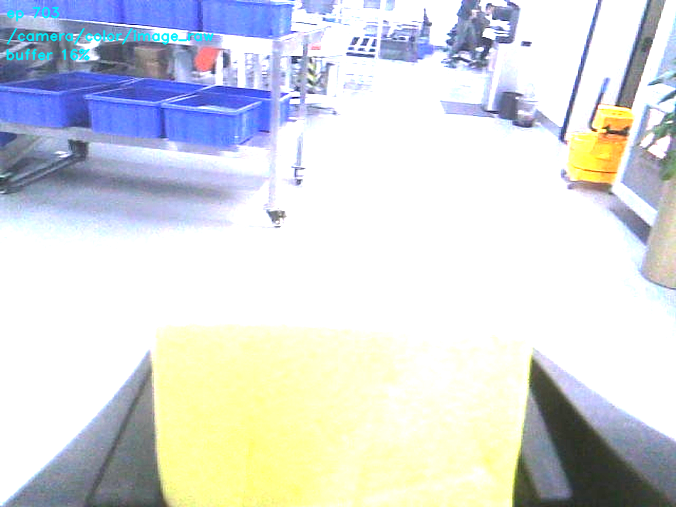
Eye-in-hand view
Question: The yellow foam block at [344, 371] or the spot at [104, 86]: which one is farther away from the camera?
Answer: spot at [104, 86]

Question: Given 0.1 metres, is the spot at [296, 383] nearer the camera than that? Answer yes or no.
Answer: Yes.

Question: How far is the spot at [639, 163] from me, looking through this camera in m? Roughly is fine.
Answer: 2.9

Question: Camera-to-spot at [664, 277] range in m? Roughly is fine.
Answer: 2.3

